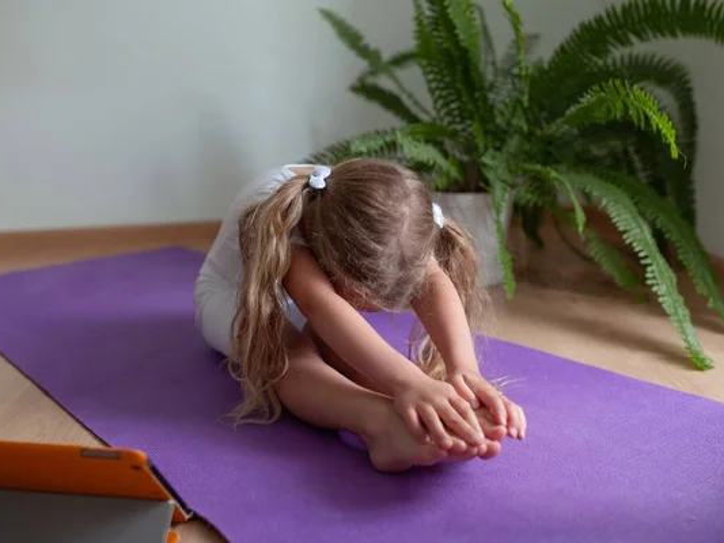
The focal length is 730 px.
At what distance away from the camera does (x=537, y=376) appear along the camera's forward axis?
1199 millimetres

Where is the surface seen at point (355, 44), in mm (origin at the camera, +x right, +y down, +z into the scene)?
(-17, -578, 1861)

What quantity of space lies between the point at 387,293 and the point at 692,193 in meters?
1.10

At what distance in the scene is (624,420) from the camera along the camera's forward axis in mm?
1036

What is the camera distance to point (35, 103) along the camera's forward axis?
1.99m

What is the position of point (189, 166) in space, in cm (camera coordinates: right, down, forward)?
(-52, -32, 219)

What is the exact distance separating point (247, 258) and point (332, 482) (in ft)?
1.12

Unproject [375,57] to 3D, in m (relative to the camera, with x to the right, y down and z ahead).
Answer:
(0.03, -0.53, 1.83)

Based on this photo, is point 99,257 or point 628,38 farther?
point 99,257

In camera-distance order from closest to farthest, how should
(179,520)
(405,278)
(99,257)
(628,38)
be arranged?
(179,520) → (405,278) → (628,38) → (99,257)

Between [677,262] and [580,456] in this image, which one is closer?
[580,456]

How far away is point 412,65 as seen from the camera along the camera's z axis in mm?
2200

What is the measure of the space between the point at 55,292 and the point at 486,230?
3.27 ft

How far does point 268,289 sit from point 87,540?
0.39 metres

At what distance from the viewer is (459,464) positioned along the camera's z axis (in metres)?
0.92

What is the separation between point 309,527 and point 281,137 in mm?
1603

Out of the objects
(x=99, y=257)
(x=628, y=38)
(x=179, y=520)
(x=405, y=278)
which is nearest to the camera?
(x=179, y=520)

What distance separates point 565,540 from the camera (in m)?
0.77

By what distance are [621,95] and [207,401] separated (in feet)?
3.01

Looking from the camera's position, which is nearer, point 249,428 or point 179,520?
point 179,520

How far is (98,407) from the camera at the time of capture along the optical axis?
1.07 metres

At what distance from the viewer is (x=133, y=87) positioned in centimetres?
207

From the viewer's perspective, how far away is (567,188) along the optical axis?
4.78ft
